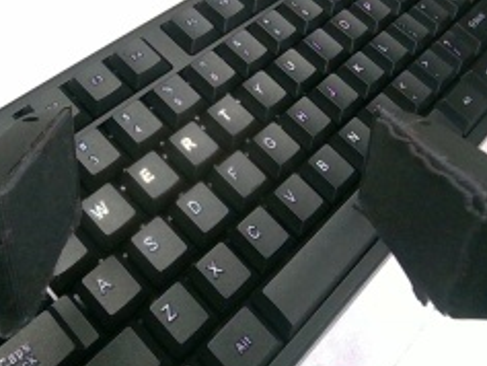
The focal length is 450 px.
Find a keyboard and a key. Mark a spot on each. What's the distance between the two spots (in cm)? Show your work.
Keyboard: at (222, 255), depth: about 14.0 cm
Key: at (243, 346), depth: about 13.0 cm
Gap in the image plane: about 2.5 cm
Depth gap = 14.0 - 13.0 = 1.0 cm
Distance = sqrt(gap in the image plane^2 + depth gap^2) = sqrt(2.5^2 + 1.0^2) = 2.7 cm
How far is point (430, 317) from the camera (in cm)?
16.1
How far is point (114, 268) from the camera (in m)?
0.13
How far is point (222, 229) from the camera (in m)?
0.15
